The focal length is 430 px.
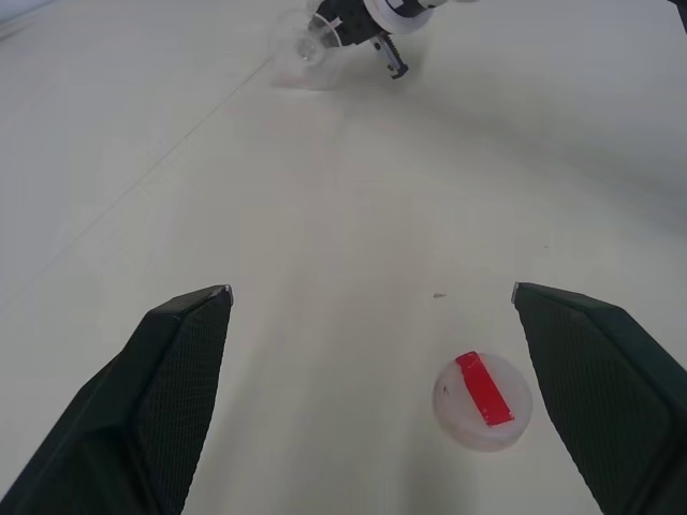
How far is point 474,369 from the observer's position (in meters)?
0.201

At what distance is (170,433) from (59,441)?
0.049 feet

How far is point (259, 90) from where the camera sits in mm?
390

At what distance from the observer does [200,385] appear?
7.8 centimetres

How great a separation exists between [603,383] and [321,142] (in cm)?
29.8

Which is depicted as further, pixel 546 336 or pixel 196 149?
pixel 196 149

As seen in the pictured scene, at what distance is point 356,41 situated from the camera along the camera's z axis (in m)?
0.354

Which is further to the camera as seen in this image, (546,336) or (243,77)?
(243,77)

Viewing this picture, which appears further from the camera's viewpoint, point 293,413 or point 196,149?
point 196,149

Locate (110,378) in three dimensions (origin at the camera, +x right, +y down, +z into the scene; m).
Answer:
(-0.034, 0.018, 0.061)

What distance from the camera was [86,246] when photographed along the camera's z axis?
10.74 inches

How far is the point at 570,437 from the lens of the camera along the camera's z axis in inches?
3.06

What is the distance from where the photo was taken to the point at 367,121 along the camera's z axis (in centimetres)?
35.1

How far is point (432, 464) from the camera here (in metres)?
0.180

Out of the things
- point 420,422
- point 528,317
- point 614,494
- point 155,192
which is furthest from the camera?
point 155,192

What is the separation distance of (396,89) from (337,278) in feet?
0.708

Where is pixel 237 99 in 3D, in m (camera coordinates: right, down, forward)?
(-0.097, -0.146, 0.383)

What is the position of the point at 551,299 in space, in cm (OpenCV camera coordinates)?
(4.2, 0.8, 8.6)

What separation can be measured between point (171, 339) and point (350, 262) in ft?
0.625

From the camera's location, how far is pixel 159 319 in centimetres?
7.4

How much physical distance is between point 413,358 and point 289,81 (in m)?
0.296

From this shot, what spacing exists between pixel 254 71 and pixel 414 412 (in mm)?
359

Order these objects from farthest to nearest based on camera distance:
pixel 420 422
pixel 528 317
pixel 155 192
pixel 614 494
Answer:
1. pixel 155 192
2. pixel 420 422
3. pixel 528 317
4. pixel 614 494
